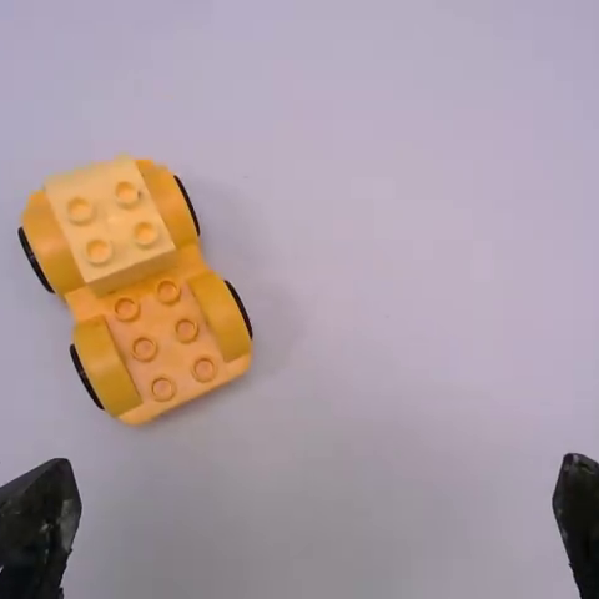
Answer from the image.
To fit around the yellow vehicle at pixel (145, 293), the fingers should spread 5.2 cm.
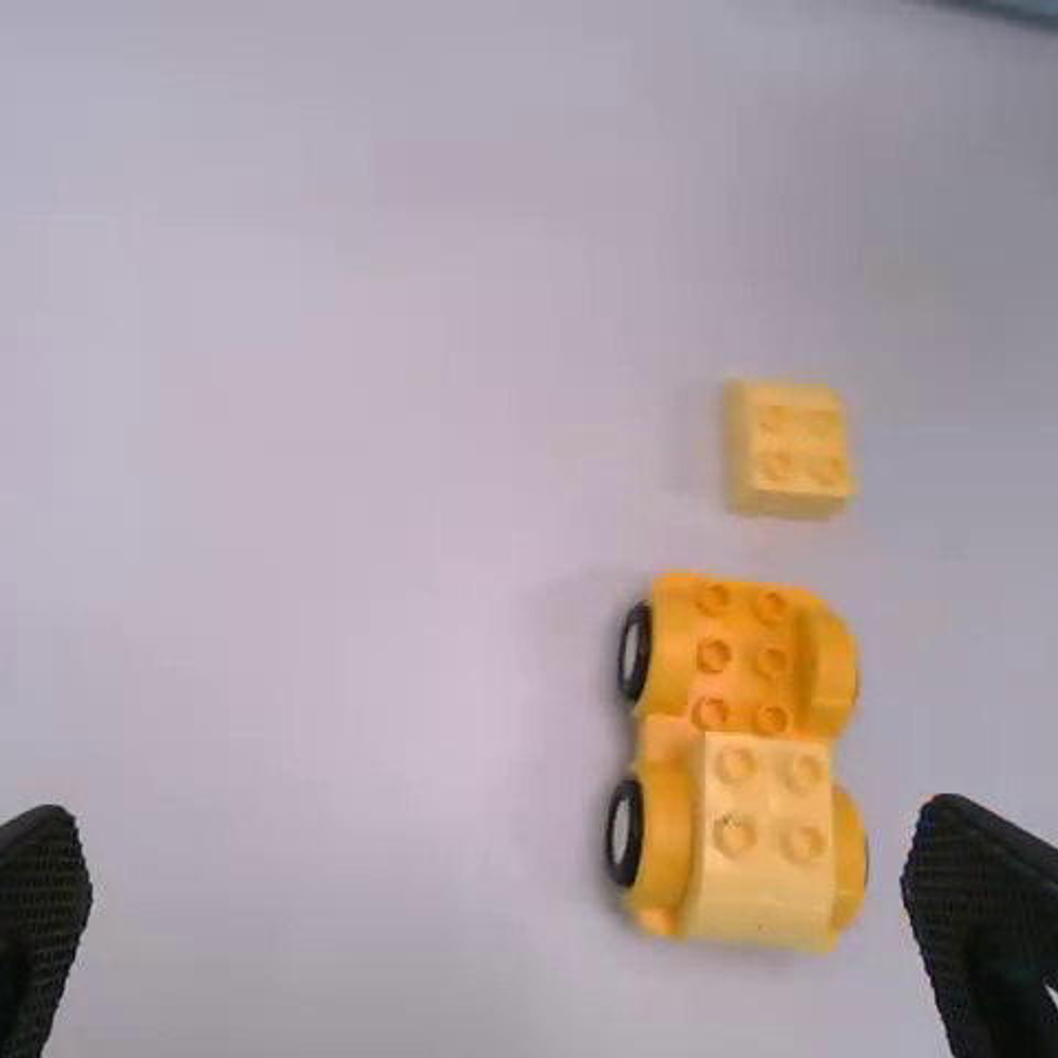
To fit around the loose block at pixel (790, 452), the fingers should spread 3.8 cm.
